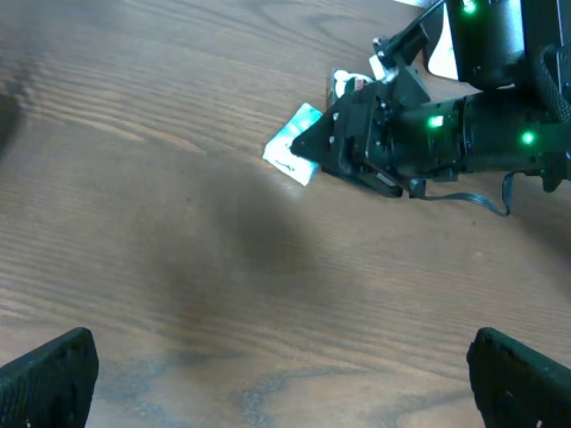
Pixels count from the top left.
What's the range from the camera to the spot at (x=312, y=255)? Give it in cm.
Roughly 35.8 centimetres from the viewpoint.

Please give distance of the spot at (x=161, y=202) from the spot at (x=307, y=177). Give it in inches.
About 5.5 inches.

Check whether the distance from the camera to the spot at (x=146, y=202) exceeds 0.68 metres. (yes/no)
No

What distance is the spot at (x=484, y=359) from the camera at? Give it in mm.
Somewhere near 87 millimetres.

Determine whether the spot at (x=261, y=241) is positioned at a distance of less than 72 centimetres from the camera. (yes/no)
Yes

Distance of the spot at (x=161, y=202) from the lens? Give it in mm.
350 millimetres, roughly.

